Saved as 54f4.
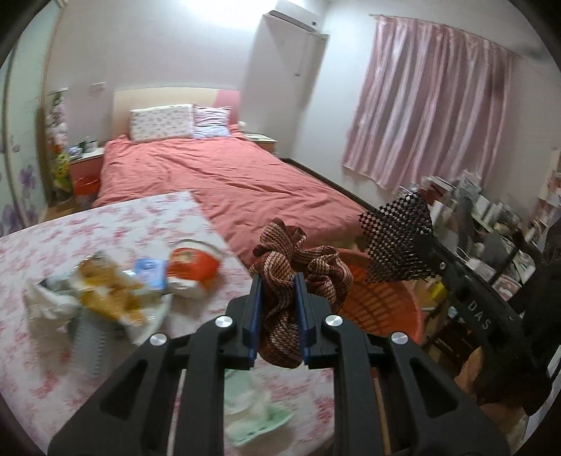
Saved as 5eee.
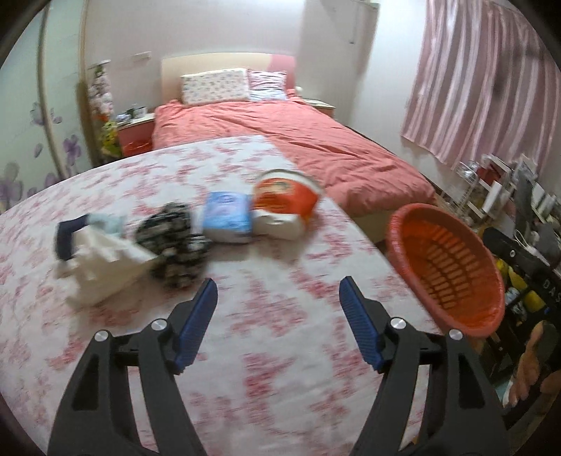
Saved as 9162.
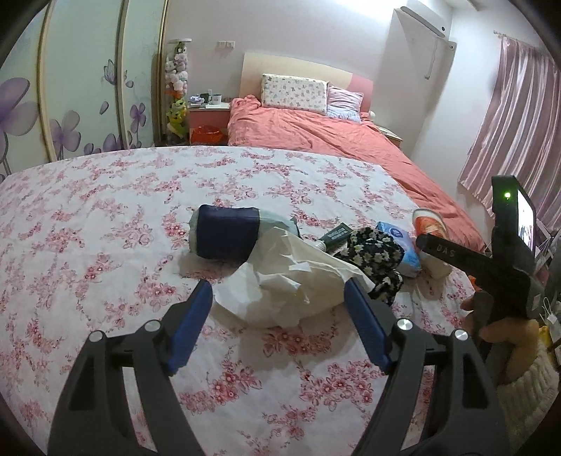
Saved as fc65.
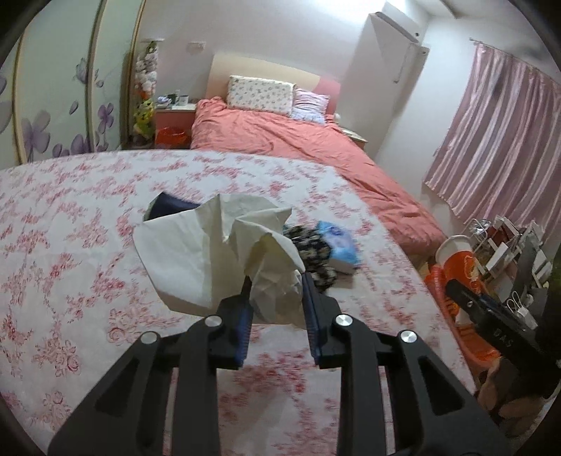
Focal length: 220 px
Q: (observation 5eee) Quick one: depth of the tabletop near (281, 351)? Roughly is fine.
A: around 6 inches
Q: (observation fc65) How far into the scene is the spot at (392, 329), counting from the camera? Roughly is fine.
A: around 8 inches
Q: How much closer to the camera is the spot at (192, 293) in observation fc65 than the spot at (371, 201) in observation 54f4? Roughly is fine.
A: 91 inches
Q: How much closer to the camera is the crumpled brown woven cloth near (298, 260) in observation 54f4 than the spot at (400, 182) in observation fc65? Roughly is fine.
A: 97 inches
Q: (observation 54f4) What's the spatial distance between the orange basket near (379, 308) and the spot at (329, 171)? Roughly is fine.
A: around 102 inches
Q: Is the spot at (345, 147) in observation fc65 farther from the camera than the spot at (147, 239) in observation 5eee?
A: yes
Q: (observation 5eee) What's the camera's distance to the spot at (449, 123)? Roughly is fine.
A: around 58 inches
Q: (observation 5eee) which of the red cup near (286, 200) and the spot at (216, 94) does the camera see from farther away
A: the spot at (216, 94)
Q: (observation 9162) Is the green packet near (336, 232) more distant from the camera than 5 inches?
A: yes
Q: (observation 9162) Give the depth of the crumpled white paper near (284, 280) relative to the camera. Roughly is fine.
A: around 5 inches
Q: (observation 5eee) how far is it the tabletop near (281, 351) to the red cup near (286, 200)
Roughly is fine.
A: around 6 inches
